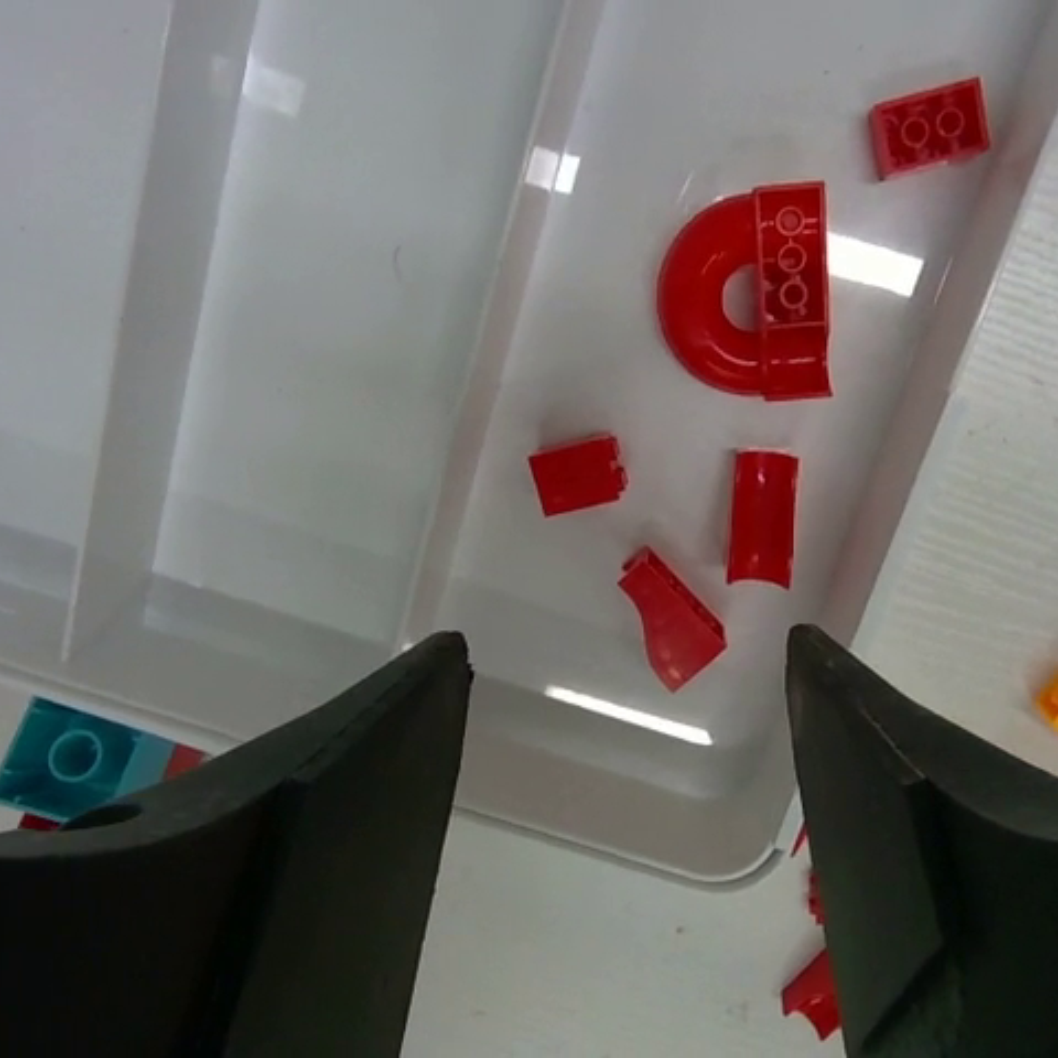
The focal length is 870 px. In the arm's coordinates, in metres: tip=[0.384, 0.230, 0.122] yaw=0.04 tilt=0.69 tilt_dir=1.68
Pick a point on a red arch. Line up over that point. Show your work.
Red arch: pixel (708, 309)
Spot straight below the gripper: (655, 554)
Offset right in the picture ≈ 0.013 m
Offset up in the picture ≈ 0.061 m
Picture right, in the arm's axes = (cos(yaw), sin(yaw)) = (cos(0.04), sin(0.04)) = (0.999, 0.040)
Picture up, in the arm's axes = (-sin(yaw), cos(yaw)) = (-0.040, 0.999)
Move = offset right × picture right + offset up × picture up = 0.013 × (0.999, 0.040) + 0.061 × (-0.040, 0.999) = (0.011, 0.061) m
New position = tip + move = (0.384, 0.230) + (0.011, 0.061) = (0.395, 0.291) m
Distance to move = √(0.011² + 0.061²) = 0.062 m
Lined up before moving (within 0.02 m)? 0.062 ≥ 0.02, so no
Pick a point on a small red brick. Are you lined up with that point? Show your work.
Small red brick: pixel (931, 126)
Spot straight below the gripper: (655, 554)
Offset right in the picture ≈ 0.065 m
Offset up in the picture ≈ 0.101 m
Picture right, in the arm's axes = (cos(yaw), sin(yaw)) = (cos(0.04), sin(0.04)) = (0.999, 0.040)
Picture up, in the arm's axes = (-sin(yaw), cos(yaw)) = (-0.040, 0.999)
Move = offset right × picture right + offset up × picture up = 0.065 × (0.999, 0.040) + 0.101 × (-0.040, 0.999) = (0.061, 0.103) m
New position = tip + move = (0.384, 0.230) + (0.061, 0.103) = (0.445, 0.333) m
Distance to move = √(0.061² + 0.103²) = 0.120 m
Lined up (within 0.02 m)? 0.120 ≥ 0.02, so no
